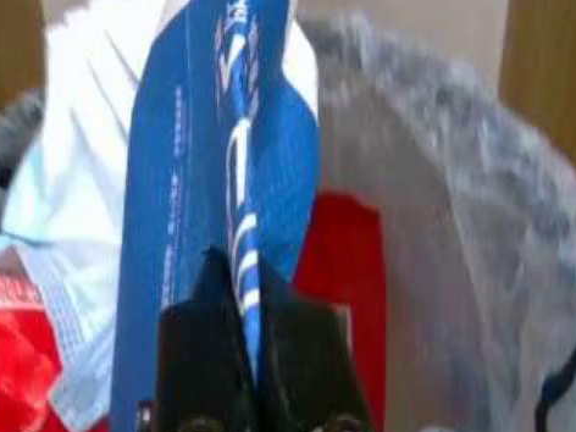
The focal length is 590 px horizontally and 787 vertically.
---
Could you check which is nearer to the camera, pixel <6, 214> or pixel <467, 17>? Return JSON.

{"estimate": "pixel <6, 214>"}

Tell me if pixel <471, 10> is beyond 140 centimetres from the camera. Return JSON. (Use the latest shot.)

{"estimate": false}

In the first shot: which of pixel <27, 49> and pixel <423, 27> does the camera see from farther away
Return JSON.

{"estimate": "pixel <423, 27>"}

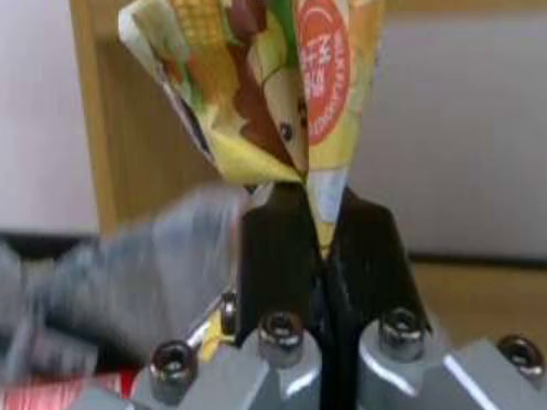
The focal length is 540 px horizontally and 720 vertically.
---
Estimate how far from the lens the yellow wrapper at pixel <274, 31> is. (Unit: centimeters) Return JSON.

{"estimate_cm": 13.0}

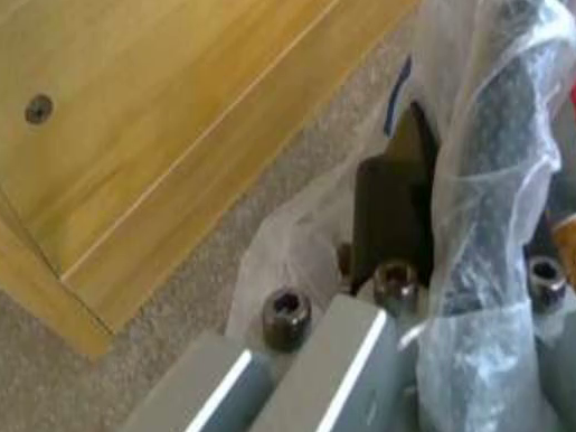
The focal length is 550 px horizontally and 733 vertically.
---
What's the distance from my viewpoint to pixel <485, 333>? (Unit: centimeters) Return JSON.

{"estimate_cm": 9.1}

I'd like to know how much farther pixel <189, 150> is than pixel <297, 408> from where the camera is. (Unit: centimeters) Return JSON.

{"estimate_cm": 22.8}

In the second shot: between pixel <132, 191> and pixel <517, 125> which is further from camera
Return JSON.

{"estimate": "pixel <517, 125>"}

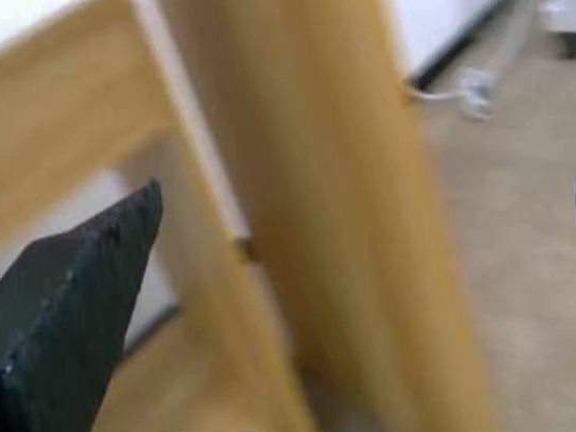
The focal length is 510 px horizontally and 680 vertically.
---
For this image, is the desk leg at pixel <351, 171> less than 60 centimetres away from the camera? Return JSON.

{"estimate": true}

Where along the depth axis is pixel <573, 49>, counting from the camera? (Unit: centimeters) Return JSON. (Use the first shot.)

{"estimate_cm": 62.5}

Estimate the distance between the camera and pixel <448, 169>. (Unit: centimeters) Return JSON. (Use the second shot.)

{"estimate_cm": 78.3}

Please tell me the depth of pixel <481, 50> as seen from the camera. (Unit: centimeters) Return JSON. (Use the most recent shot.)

{"estimate_cm": 134.4}

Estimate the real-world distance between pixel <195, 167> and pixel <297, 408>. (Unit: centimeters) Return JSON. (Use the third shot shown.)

{"estimate_cm": 25.1}

